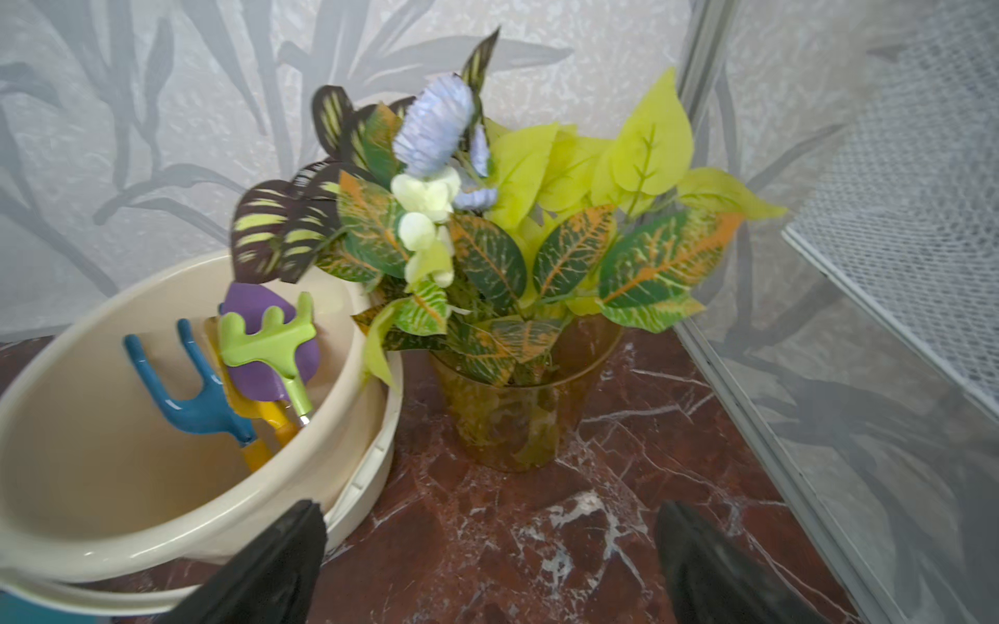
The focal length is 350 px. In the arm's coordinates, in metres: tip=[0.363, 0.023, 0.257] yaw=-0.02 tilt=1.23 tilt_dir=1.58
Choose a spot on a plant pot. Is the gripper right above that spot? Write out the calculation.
Plant pot: pixel (515, 423)
Where the gripper would land: (511, 620)
Offset right in the image ≈ 0.009 m
Offset up in the image ≈ 0.101 m
Image right, in the arm's axes = (cos(yaw), sin(yaw)) = (cos(-0.02), sin(-0.02)) = (1.000, -0.020)
Image up, in the arm's axes = (-sin(yaw), cos(yaw)) = (0.020, 1.000)
Move = offset right · image right + offset up · image up = 0.009 · (1.000, -0.020) + 0.101 · (0.020, 1.000) = (0.011, 0.101) m
Target = tip + move = (0.363, 0.023) + (0.011, 0.101) = (0.374, 0.124) m
Length of the move = √(0.011² + 0.101²) = 0.102 m
Lined up (within 0.02 m)? 0.102 ≥ 0.02, so no
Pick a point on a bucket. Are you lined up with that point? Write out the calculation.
Bucket: pixel (123, 495)
Where the gripper would land: (511, 620)
Offset right in the image ≈ -0.251 m
Offset up in the image ≈ 0.047 m
Image right, in the arm's axes = (cos(yaw), sin(yaw)) = (cos(-0.02), sin(-0.02)) = (1.000, -0.020)
Image up, in the arm's axes = (-sin(yaw), cos(yaw)) = (0.020, 1.000)
Move = offset right · image right + offset up · image up = -0.251 · (1.000, -0.020) + 0.047 · (0.020, 1.000) = (-0.250, 0.052) m
Target = tip + move = (0.363, 0.023) + (-0.250, 0.052) = (0.113, 0.075) m
Length of the move = √((-0.250)² + 0.052²) = 0.255 m
Lined up (within 0.02 m)? 0.255 ≥ 0.02, so no
